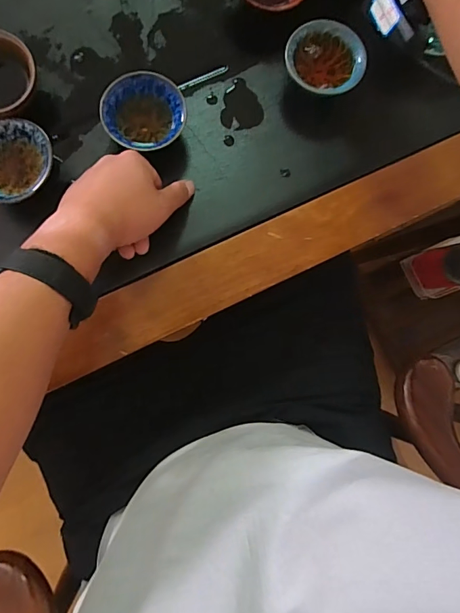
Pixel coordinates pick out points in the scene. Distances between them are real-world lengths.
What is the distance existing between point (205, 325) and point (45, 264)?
350 millimetres

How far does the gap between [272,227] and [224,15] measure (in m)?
0.259

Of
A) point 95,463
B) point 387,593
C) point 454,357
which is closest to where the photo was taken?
point 387,593

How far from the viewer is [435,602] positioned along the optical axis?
229mm

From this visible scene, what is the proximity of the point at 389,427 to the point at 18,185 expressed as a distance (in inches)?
21.71

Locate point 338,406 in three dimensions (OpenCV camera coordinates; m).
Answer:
(0.136, 0.125, 0.558)

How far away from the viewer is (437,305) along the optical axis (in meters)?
1.175

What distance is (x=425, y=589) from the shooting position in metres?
0.236

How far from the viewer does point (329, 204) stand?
0.462 meters

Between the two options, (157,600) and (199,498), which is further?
(199,498)

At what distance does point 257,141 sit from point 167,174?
108 millimetres

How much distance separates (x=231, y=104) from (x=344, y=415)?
401mm

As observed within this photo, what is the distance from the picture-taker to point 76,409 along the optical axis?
56.8 centimetres

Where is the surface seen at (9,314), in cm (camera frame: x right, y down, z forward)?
(-15.1, 0.5, 28.2)

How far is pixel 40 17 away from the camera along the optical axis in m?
0.433

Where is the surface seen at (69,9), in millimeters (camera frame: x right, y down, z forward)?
(-180, -334, 440)

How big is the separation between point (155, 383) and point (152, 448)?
0.285ft

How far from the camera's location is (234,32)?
47.2cm

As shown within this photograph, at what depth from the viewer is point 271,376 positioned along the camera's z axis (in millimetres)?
621

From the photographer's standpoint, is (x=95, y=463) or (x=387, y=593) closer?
(x=387, y=593)

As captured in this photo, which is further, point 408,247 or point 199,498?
point 408,247

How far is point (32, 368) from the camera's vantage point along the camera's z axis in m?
0.280

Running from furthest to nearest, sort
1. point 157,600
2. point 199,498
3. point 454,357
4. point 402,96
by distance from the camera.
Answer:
point 454,357
point 402,96
point 199,498
point 157,600
